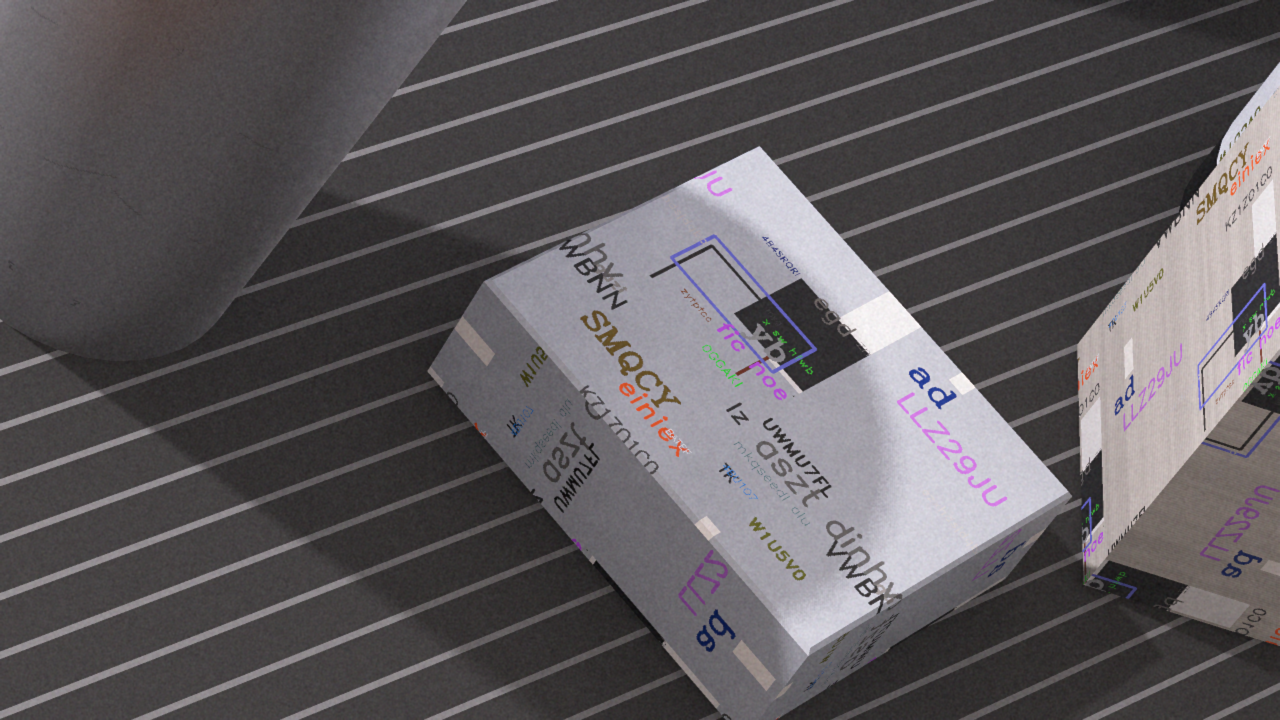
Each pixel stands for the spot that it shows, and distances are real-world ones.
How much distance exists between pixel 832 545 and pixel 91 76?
0.484ft

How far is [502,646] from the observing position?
78.6 cm

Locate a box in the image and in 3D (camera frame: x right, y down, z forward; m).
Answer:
(747, 436), at (0.018, 0.013, 0.799)

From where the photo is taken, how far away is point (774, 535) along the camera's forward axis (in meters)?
0.788

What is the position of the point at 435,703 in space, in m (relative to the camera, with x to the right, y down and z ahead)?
(-0.033, 0.055, 0.773)

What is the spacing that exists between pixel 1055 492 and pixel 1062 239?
0.093m

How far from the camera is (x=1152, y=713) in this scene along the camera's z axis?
2.746 ft

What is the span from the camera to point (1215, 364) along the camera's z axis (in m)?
0.822

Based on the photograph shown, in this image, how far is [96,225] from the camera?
2.489 ft

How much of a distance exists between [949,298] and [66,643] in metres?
0.202

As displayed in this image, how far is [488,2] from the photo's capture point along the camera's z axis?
0.877 meters

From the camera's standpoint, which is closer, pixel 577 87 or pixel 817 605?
pixel 817 605

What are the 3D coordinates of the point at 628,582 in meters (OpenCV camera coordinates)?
(-0.002, 0.037, 0.799)

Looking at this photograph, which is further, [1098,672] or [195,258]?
[1098,672]

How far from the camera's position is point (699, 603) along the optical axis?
2.590 ft

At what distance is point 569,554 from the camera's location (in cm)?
80.4

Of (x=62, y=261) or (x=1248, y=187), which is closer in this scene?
(x=62, y=261)

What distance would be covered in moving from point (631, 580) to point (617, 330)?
4.1 centimetres
